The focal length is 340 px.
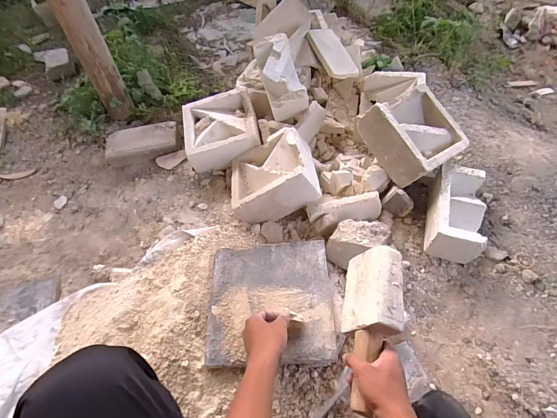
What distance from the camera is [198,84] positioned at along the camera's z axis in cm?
119.7

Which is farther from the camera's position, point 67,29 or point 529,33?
point 529,33

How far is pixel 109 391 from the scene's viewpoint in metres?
0.32

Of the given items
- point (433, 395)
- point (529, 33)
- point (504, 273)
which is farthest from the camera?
point (529, 33)

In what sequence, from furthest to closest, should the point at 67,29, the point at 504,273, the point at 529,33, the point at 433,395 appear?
1. the point at 529,33
2. the point at 67,29
3. the point at 504,273
4. the point at 433,395

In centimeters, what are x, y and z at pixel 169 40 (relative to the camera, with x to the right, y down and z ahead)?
(-44.9, -69.7, 139.1)

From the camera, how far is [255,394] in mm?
417

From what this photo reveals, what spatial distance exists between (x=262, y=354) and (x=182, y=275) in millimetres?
321

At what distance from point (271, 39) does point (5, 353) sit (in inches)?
38.21

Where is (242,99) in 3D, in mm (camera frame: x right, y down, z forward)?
(-104, -318, 981)

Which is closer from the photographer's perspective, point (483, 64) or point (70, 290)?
point (70, 290)

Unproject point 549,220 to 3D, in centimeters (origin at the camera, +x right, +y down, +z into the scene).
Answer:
(64.6, 2.7, 80.2)

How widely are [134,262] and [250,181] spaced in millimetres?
351

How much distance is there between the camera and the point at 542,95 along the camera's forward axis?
1.35 meters

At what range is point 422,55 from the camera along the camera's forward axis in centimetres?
117.8

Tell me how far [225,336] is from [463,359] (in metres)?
0.46

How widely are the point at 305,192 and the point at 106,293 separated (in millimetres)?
511

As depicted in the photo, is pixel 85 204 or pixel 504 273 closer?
pixel 504 273

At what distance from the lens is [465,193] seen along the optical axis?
830mm

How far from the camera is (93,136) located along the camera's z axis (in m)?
1.08

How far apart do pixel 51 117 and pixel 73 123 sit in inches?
5.67

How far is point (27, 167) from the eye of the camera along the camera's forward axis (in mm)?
1081

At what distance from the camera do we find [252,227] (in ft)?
2.70
